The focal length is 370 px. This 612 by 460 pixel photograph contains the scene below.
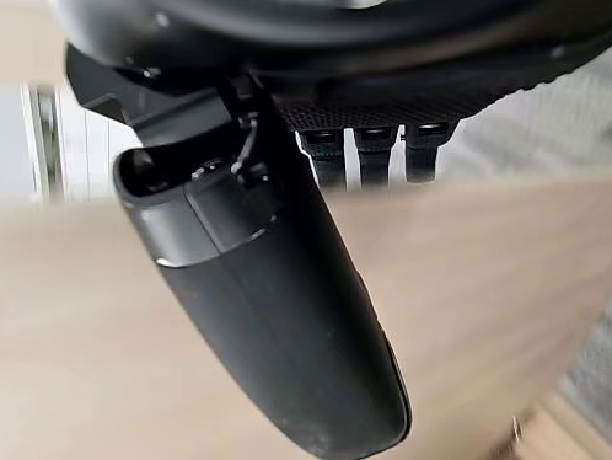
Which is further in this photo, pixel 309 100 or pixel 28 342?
pixel 28 342

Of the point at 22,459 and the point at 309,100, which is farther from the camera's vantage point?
the point at 22,459

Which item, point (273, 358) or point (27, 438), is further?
point (27, 438)

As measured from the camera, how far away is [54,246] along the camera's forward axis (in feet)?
0.282

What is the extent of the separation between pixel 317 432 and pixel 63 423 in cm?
7.9

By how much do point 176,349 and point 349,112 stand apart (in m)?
0.083

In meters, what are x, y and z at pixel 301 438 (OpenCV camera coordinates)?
(-0.001, 0.041, 0.074)

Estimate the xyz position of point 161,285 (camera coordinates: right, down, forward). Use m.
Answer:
(-0.039, 0.015, 0.103)

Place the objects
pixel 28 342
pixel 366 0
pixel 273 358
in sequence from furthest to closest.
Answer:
pixel 28 342 > pixel 273 358 > pixel 366 0

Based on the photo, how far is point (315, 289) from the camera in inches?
2.43

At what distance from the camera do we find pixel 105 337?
0.102 metres

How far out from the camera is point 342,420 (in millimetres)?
72

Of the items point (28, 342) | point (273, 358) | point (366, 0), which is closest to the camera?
point (366, 0)

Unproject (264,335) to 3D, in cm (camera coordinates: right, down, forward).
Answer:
(-0.7, 1.7, 6.2)

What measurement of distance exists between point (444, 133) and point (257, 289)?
0.083m

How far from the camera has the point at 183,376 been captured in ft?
0.379

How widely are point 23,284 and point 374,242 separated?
0.105m

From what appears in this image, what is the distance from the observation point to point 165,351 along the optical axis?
0.357ft

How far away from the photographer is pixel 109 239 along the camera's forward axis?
0.091m

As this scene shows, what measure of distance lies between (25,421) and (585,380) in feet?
2.680

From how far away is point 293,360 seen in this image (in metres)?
0.064

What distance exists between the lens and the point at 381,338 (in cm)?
7.5

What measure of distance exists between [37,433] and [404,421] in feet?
0.324
